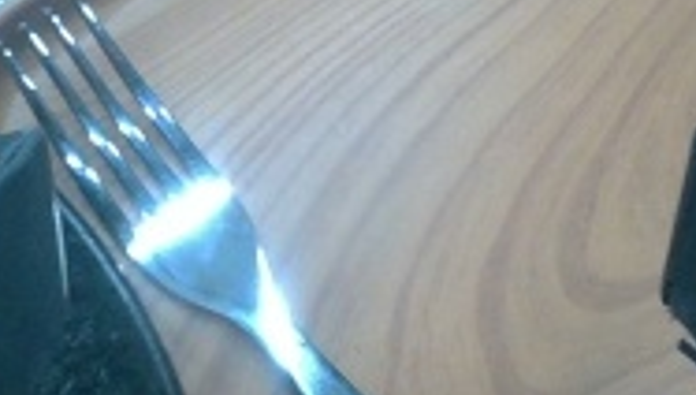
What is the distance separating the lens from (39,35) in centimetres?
16.5

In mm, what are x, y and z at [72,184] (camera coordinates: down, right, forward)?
(-2, -55, 159)

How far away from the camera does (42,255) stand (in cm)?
9.7

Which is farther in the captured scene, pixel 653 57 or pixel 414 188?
pixel 653 57

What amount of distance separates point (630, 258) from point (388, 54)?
67 mm

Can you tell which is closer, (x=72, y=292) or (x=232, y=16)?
(x=72, y=292)

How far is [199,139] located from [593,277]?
8.6 cm

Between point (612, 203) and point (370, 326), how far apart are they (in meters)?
0.060

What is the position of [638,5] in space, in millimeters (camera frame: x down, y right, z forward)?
(-44, 67, 194)

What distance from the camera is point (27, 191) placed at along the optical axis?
0.092 m

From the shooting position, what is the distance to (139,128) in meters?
0.164

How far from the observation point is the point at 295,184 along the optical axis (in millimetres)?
165

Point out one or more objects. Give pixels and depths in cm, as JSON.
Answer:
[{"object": "wooden-handled steel fork", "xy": [273, 318], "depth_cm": 15.5}]

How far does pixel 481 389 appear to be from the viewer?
0.157 m

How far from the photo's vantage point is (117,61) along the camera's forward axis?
0.551 feet

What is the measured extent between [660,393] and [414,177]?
2.61 inches

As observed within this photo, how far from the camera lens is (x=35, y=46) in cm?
16.4
